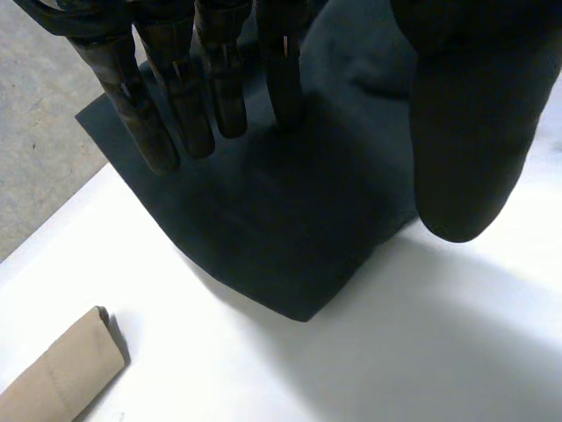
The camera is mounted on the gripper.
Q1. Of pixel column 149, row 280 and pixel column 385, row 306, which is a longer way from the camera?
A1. pixel column 149, row 280

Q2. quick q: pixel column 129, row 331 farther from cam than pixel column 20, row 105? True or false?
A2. False.

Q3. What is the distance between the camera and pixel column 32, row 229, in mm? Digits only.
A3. 615

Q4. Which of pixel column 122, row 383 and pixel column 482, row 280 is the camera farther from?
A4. pixel column 122, row 383

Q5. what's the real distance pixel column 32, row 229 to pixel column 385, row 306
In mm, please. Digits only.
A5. 679

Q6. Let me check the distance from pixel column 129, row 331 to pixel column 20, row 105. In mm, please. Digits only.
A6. 551

